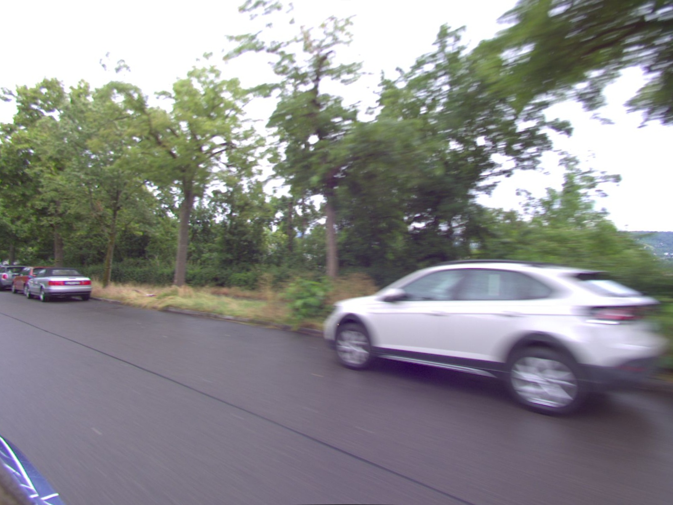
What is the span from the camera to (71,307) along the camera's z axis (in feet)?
51.7

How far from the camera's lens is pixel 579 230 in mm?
14469

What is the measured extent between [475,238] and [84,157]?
1694cm

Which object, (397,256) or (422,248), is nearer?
(422,248)

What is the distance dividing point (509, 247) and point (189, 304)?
31.5 ft

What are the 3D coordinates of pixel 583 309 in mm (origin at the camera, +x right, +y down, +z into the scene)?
(2368, 527, 3954)

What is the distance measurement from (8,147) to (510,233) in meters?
25.0

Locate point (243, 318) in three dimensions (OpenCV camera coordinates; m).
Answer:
(-2.40, 1.67, 11.01)

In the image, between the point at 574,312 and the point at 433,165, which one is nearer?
the point at 574,312

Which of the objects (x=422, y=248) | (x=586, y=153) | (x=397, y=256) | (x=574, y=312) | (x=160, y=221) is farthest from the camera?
(x=160, y=221)

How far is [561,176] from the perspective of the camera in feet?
47.8

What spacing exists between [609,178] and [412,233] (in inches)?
377

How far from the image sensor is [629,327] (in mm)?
3787

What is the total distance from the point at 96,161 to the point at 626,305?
75.8 ft

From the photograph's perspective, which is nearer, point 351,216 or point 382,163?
point 382,163

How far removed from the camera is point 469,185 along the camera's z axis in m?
13.2

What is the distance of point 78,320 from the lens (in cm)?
1158

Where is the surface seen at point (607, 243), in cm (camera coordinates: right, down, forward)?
(773, -24, 1173)

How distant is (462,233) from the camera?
1345cm

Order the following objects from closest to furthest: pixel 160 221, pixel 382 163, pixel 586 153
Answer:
pixel 382 163
pixel 586 153
pixel 160 221

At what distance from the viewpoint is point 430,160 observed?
9102mm

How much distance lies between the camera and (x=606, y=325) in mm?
3766

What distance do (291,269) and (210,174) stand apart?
582cm
